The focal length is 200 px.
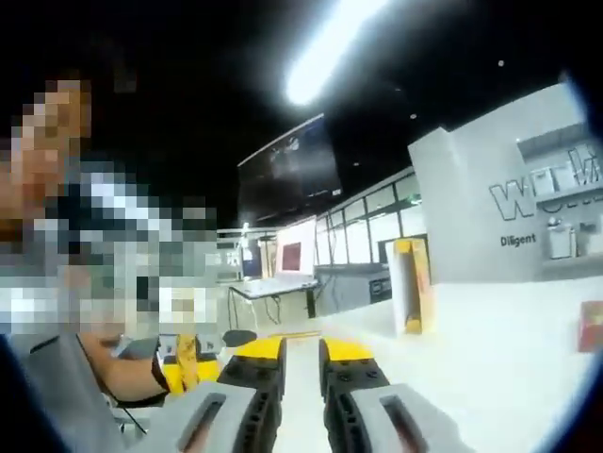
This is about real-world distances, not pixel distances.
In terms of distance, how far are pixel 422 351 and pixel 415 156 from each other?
3.102m

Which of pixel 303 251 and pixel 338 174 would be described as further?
pixel 303 251

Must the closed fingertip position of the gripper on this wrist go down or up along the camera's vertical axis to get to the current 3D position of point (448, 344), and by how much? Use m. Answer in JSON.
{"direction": "down", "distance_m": 0.162}

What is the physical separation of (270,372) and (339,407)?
0.112 feet

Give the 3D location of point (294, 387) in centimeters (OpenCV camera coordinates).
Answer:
(-1.7, 24.3, 27.3)

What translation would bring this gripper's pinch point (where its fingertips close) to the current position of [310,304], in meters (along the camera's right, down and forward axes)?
(0.018, 0.224, 0.762)

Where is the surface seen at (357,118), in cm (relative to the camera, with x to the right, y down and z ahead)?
(70.3, -165.1, 217.6)

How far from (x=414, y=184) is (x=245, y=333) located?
3645 millimetres

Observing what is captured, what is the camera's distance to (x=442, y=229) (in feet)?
7.554

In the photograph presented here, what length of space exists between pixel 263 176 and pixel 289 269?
44.4cm

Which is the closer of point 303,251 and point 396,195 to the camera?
point 303,251

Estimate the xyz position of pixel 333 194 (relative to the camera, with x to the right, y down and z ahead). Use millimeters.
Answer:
(99, -168, 665)

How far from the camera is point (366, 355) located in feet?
0.263

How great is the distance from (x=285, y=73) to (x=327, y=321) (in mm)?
2132

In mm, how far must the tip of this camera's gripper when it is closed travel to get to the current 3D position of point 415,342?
383

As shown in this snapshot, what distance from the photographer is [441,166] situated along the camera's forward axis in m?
2.184

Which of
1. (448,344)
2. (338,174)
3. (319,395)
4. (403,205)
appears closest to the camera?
(319,395)

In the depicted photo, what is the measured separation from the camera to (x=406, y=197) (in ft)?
10.883

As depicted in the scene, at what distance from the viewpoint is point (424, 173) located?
2.447 metres

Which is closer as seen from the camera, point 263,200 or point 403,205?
point 263,200

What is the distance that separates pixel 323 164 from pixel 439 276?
263.0cm

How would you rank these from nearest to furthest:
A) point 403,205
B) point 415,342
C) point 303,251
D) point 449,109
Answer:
point 415,342
point 303,251
point 449,109
point 403,205

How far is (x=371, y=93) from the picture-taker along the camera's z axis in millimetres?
1749

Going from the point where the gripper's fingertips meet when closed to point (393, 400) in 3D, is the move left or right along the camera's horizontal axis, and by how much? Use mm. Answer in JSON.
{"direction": "right", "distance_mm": 18}

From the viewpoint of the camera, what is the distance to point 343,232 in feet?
15.857

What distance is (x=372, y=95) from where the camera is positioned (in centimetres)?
178.2

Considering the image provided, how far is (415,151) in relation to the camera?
2.502 m
